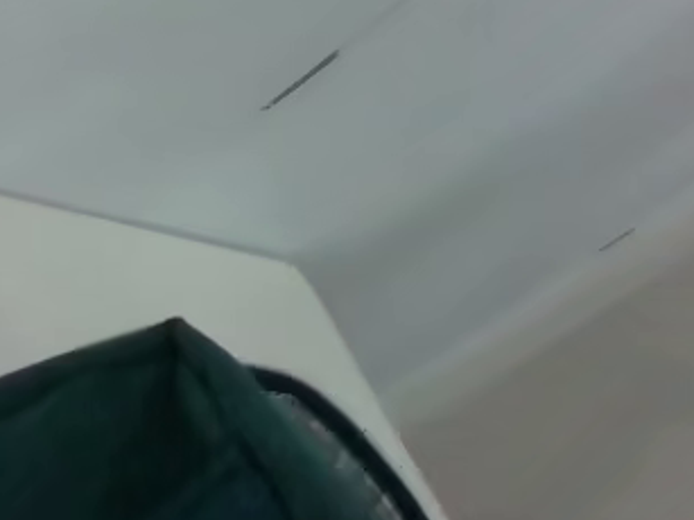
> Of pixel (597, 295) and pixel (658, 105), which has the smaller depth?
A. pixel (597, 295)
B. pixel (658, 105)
B. pixel (658, 105)
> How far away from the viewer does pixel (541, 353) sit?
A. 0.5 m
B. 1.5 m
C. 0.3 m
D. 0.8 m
B. 1.5 m
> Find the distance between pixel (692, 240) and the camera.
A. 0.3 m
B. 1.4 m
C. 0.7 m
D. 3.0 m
B. 1.4 m
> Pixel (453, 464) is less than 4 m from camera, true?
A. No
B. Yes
B. Yes
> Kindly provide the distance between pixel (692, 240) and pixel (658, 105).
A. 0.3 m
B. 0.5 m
B. 0.5 m
